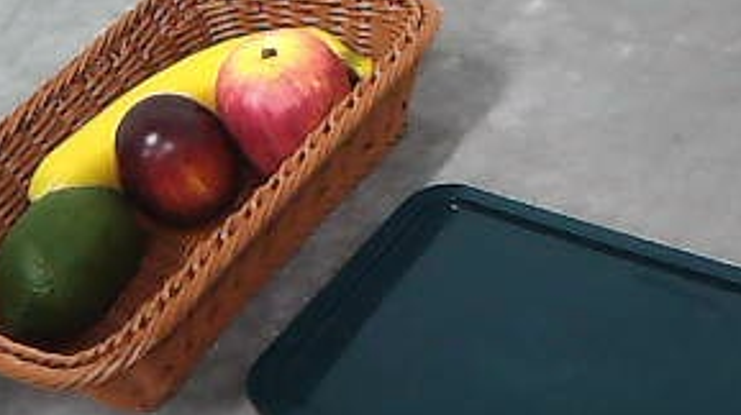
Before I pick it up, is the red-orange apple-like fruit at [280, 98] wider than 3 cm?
Yep

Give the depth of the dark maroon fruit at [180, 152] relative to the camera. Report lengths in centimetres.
57.3

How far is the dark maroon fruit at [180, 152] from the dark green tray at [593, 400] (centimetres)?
24.3

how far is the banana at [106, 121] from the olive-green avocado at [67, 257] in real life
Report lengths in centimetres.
10.7

